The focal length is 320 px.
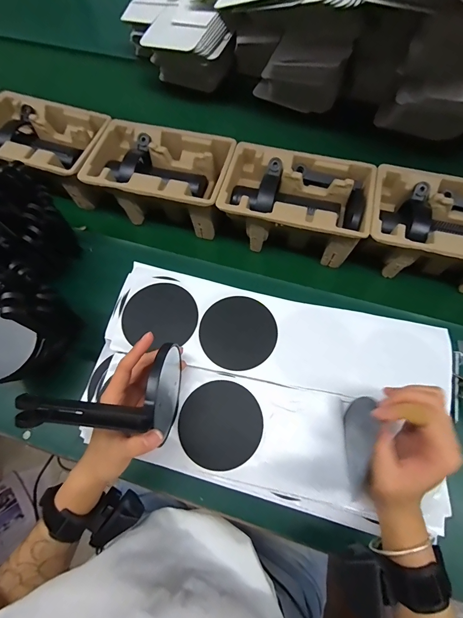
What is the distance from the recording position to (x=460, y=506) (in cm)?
40.8

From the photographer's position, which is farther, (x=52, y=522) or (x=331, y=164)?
(x=331, y=164)

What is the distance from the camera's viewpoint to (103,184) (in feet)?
1.664

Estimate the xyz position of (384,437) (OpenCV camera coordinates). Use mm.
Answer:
(132, 110, 277)

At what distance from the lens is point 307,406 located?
14.43 inches

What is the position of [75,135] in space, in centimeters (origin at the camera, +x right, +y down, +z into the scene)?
(-27.4, -30.4, 56.7)

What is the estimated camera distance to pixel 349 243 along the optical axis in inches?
18.97

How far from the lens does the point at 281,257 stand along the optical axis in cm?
57.7

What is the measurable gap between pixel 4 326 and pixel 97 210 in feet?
0.975

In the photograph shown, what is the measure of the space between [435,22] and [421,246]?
393 millimetres

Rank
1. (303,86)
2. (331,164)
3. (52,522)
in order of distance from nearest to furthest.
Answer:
(52,522)
(331,164)
(303,86)

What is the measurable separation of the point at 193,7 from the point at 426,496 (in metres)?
0.969

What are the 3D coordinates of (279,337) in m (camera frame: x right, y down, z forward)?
(0.058, 0.035, 0.394)

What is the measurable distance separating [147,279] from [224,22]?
0.629m

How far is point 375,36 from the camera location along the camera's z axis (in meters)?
0.591

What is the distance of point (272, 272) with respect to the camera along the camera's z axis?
23.14 inches

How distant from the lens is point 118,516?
35.0 cm

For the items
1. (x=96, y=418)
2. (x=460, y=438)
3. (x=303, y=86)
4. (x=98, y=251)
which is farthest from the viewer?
(x=303, y=86)

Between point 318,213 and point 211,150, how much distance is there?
0.715ft

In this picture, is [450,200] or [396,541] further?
[450,200]

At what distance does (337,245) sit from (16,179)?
47.2 cm

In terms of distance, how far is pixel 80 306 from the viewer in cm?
55.9
